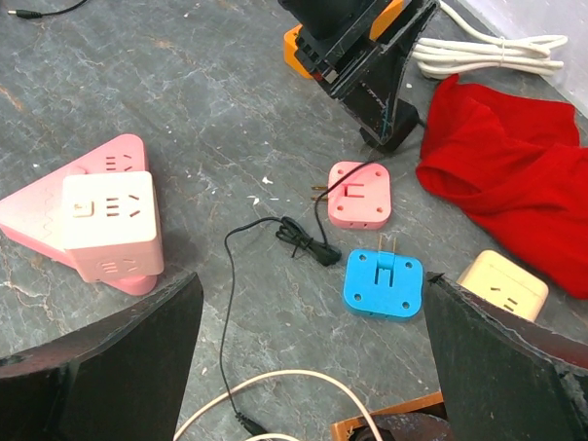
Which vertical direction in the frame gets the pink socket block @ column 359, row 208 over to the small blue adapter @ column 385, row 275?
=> Down
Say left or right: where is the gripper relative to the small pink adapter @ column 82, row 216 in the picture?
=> Right
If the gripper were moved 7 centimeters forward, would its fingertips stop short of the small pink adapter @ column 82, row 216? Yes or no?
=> Yes
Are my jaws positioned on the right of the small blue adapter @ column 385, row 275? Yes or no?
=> No
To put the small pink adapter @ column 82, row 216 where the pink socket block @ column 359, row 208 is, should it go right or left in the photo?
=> Right
